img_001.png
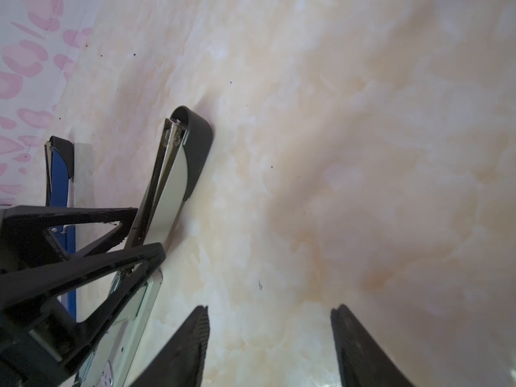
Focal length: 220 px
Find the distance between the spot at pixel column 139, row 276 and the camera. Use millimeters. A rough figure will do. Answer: It's 156 millimeters away.
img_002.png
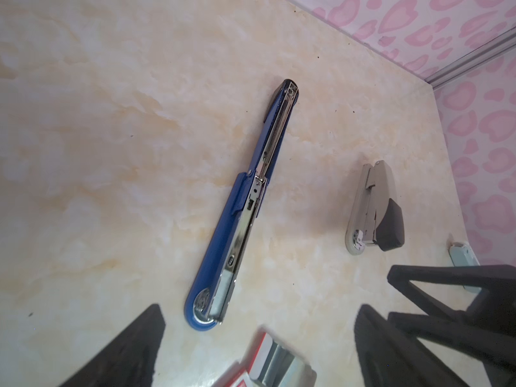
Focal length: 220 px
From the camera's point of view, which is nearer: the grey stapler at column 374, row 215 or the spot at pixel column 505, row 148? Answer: That's the grey stapler at column 374, row 215.
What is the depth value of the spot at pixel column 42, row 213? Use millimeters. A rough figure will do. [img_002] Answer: It's about 164 millimeters away.
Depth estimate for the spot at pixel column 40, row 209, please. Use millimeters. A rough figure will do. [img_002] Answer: The depth is 163 millimeters.
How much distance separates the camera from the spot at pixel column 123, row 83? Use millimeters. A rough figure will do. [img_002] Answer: Somewhere near 209 millimeters.
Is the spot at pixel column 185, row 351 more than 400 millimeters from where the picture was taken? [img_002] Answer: No
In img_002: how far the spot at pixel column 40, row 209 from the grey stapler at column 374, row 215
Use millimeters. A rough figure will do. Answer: 368 millimeters
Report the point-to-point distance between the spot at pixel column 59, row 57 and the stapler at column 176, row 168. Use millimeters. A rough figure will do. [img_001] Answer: My estimate is 461 millimeters.
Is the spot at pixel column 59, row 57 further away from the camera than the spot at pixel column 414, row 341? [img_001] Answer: Yes
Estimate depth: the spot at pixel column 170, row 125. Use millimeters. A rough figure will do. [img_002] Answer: It's roughly 224 millimeters from the lens.
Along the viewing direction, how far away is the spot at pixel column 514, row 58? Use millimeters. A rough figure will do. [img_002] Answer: Approximately 523 millimeters.
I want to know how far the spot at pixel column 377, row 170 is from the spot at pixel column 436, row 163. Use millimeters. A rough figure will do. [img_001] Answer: Roughly 23 millimeters in a straight line.
